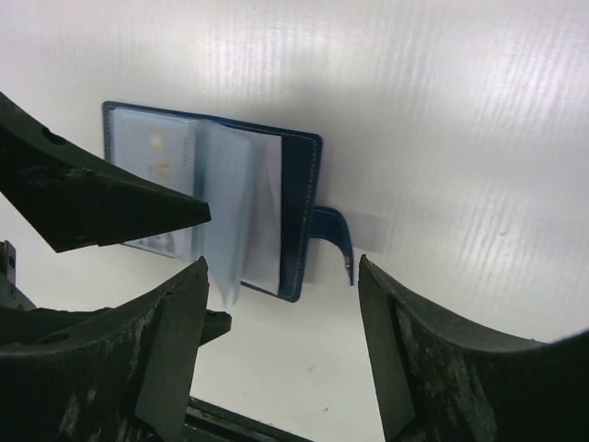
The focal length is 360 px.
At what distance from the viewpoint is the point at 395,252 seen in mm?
215

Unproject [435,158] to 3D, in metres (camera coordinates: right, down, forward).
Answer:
(0.075, -0.034, 0.194)

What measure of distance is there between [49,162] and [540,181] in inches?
8.79

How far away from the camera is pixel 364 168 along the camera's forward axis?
0.676 ft

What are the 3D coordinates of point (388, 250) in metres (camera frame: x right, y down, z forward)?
(0.055, 0.017, 0.216)

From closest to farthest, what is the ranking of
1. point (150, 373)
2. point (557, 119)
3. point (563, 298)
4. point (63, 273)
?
point (150, 373) < point (557, 119) < point (563, 298) < point (63, 273)

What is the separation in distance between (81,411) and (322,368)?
21.4 centimetres

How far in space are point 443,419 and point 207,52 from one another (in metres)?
0.218

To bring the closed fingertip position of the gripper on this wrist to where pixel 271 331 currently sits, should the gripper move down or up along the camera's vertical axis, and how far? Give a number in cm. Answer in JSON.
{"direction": "down", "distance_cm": 5.9}

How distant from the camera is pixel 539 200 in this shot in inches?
7.25

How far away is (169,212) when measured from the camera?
0.598 feet

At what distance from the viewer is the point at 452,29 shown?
17.4 centimetres

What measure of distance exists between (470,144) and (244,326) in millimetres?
192

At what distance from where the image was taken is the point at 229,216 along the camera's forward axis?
0.225 metres

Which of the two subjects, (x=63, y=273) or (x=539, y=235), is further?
(x=63, y=273)

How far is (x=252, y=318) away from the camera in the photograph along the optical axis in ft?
0.857

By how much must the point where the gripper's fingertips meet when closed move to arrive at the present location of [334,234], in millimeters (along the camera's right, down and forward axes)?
(29, -13, 70)

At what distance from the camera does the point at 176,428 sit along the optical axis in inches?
4.28

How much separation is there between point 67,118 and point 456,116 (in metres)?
0.261

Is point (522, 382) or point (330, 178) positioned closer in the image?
point (522, 382)

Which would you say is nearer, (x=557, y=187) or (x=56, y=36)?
(x=557, y=187)

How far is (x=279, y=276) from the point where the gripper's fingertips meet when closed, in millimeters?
73

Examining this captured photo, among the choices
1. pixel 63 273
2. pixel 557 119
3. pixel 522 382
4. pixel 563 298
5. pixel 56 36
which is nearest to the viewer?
pixel 522 382

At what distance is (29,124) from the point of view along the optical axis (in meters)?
0.134

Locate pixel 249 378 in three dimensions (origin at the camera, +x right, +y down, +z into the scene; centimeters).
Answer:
(-3.7, 12.0, 28.0)

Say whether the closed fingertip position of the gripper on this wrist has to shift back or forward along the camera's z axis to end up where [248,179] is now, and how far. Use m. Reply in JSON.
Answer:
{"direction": "forward", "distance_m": 0.060}

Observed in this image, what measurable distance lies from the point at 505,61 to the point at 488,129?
32mm
